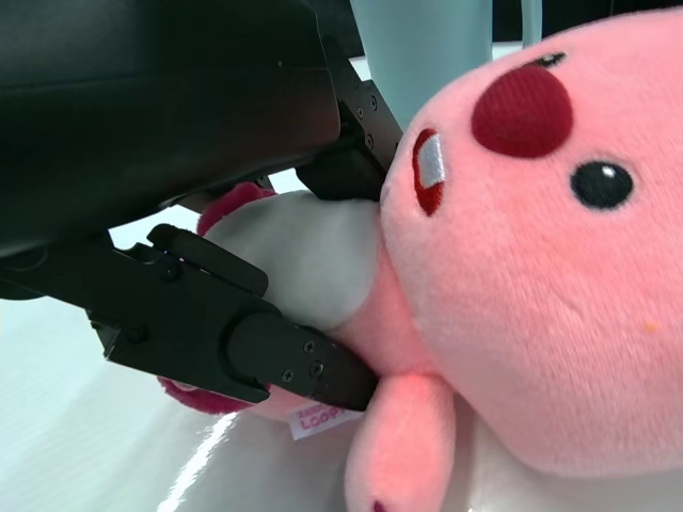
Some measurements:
<question>The point at <496, 480> is how far from the camera?
A: 0.079 m
B: 0.119 m</question>
<answer>B: 0.119 m</answer>
<question>The point at <192, 429> or the point at <120, 152>: which one is farther away from the camera?
A: the point at <120, 152>
B: the point at <192, 429></question>
<answer>B: the point at <192, 429></answer>
<question>Estimate the distance from the camera to the point at <572, 232>.
A: 0.020 m
B: 0.039 m
C: 0.075 m
D: 0.144 m</question>
<answer>C: 0.075 m</answer>
